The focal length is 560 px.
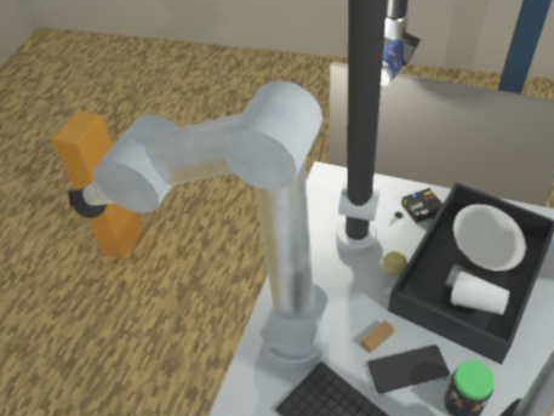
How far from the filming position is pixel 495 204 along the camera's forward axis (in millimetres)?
1314

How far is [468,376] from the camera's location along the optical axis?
96.8cm

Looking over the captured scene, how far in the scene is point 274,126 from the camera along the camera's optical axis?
709 mm

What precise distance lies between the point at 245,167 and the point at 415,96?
897 millimetres

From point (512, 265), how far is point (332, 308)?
406 mm

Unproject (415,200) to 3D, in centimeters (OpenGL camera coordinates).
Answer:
(34.8, 1.8, -137.8)

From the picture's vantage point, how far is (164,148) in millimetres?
816

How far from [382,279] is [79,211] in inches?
25.32

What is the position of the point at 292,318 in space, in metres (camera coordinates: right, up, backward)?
(0.030, -0.203, -1.031)

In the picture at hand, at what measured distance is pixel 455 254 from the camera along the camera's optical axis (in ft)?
4.231

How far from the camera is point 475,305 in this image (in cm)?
108.5

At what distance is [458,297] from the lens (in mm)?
1097

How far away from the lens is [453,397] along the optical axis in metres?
0.985
